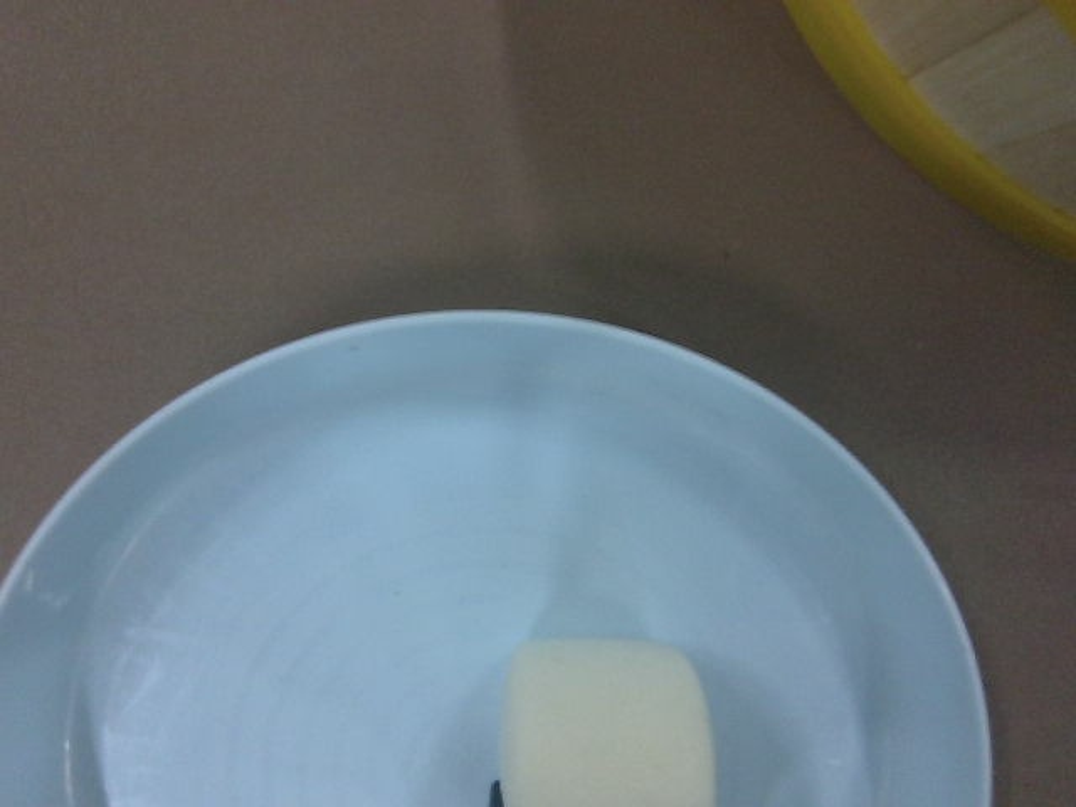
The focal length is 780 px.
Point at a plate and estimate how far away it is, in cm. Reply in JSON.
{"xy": [337, 505], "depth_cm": 14.7}
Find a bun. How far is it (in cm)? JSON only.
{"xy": [609, 723], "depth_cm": 12.9}
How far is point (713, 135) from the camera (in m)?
0.145
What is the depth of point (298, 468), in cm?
14.5
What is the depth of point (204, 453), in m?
0.136
